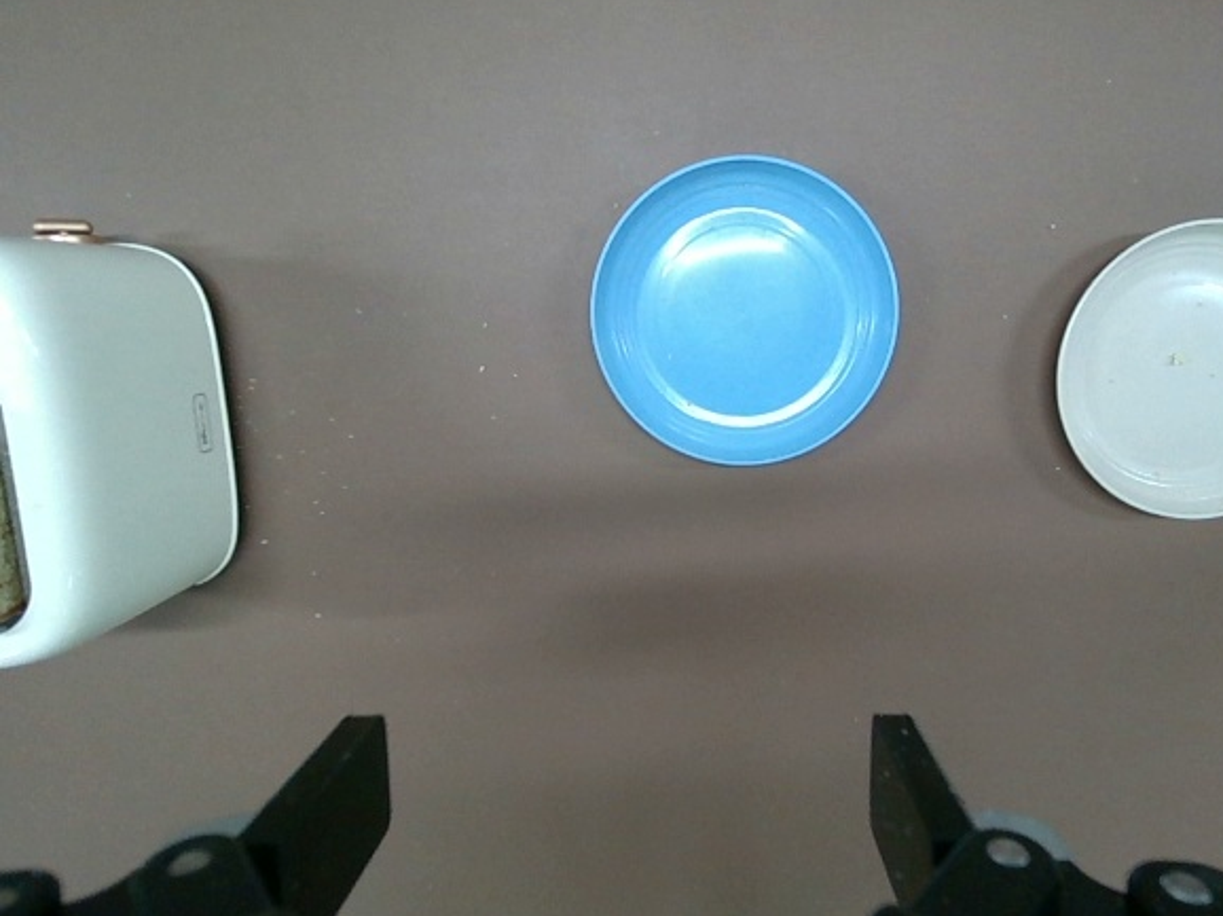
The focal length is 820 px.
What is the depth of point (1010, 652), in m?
0.585
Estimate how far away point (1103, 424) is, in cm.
54.5
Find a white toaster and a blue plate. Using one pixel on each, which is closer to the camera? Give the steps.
White toaster: pixel (119, 519), depth ≈ 43.9 cm
Blue plate: pixel (745, 286), depth ≈ 54.2 cm
Comparison: 43.9 < 54.2
Closer: white toaster
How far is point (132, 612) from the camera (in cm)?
46.5
